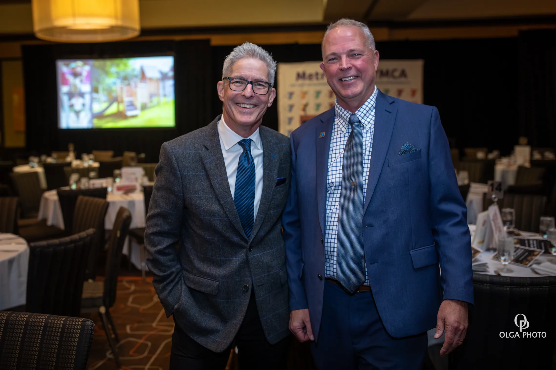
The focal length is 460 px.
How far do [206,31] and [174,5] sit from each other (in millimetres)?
852

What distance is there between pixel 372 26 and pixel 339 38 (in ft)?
29.3

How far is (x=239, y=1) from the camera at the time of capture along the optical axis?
9.78m

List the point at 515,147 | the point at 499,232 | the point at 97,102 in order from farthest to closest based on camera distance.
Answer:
the point at 97,102 → the point at 515,147 → the point at 499,232

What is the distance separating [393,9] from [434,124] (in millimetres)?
7841

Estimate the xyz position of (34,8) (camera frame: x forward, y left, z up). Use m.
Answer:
(4.76, 2.53, 1.85)

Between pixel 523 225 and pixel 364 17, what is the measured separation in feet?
22.7

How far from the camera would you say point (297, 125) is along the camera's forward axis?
972 cm

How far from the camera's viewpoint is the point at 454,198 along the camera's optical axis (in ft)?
4.86

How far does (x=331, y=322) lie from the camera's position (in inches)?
62.7

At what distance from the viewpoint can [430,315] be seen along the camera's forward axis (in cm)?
153

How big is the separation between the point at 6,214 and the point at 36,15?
240 centimetres

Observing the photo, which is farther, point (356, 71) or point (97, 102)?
point (97, 102)

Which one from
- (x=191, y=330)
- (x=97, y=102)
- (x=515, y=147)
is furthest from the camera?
(x=97, y=102)

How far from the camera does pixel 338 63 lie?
1573 millimetres

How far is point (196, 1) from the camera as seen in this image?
988 cm

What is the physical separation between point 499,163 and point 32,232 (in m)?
6.63

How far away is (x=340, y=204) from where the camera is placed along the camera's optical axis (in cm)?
155

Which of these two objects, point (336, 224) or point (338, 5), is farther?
point (338, 5)

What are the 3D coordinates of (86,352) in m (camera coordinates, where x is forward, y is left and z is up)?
(1.21, 0.51, -0.45)

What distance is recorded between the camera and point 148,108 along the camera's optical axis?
10164 millimetres

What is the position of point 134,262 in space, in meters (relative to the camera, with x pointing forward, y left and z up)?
(4.66, 1.46, -0.79)

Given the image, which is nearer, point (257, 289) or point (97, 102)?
point (257, 289)
